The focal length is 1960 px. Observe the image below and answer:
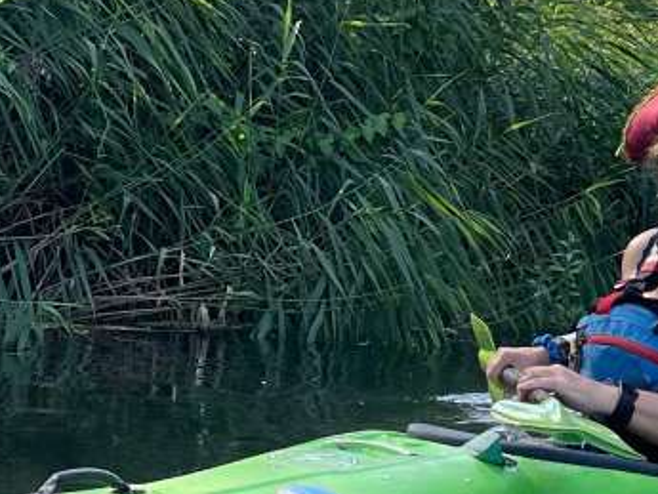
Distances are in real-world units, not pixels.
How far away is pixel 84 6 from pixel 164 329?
1263 millimetres

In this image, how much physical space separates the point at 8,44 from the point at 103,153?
23.3 inches

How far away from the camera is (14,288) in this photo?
22.0 feet

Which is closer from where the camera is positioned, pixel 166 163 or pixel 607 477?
pixel 607 477

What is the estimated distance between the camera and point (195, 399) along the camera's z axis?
5977 mm

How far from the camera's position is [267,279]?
699cm

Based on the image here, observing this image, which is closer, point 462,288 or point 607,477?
point 607,477

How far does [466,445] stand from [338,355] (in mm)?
3447

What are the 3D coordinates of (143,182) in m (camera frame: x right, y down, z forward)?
(-0.64, -0.23, 6.80)

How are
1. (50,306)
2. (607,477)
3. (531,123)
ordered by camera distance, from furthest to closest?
(531,123), (50,306), (607,477)

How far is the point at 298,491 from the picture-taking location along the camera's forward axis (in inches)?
135

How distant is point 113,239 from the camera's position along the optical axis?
704 cm

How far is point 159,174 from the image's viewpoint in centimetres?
685

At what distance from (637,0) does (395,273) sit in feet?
7.46

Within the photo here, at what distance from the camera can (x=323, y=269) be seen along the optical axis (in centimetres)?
695

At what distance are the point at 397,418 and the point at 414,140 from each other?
1740mm

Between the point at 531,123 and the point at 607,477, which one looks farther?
the point at 531,123

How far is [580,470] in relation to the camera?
3.61m

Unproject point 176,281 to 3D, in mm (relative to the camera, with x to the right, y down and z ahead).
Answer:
(-555, 125, 7121)

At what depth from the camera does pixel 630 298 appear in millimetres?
3884

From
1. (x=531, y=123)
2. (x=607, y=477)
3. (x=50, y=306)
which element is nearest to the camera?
(x=607, y=477)

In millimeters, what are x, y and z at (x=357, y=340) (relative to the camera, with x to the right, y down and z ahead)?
(105, 344, 7228)

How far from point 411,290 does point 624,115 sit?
5.26 ft
